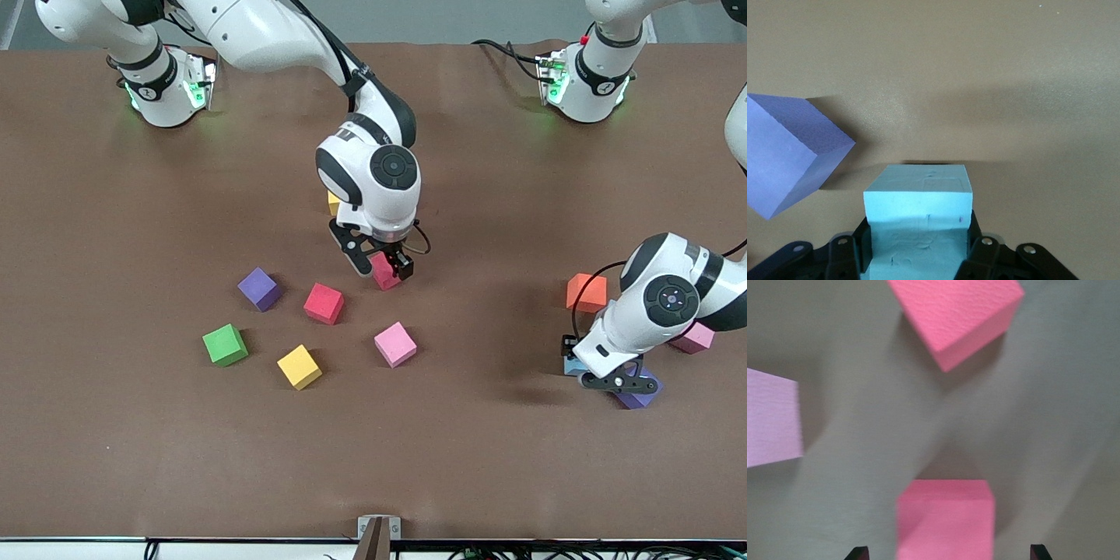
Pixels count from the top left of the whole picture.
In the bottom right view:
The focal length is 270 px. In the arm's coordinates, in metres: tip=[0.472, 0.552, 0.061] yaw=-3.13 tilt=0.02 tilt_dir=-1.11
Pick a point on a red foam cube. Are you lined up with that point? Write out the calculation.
Red foam cube: at (946, 535)
Where the gripper would land: (949, 549)
Gap right in the image ≈ -0.002 m
Gap up in the image ≈ 0.009 m
Image right, in the arm's axes = (cos(yaw), sin(yaw)) = (cos(-3.13), sin(-3.13)) = (-1.000, -0.012)
Image up, in the arm's axes = (-sin(yaw), cos(yaw)) = (0.012, -1.000)
Move = gap right × image right + gap up × image up = -0.002 × (-1.000, -0.012) + 0.009 × (0.012, -1.000) = (0.002, -0.009) m
Target = tip + move = (0.472, 0.552) + (0.002, -0.009) = (0.474, 0.543) m
Length of the move = √(0.002² + (-0.009)²) = 0.009 m
Lined up (within 0.02 m)? 0.009 < 0.02, so yes
